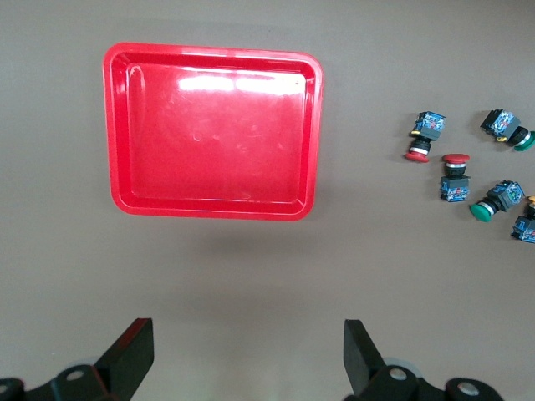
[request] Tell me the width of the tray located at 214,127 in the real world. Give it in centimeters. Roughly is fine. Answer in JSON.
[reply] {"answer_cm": 33}
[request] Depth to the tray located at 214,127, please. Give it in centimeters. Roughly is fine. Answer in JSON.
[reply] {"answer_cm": 53}
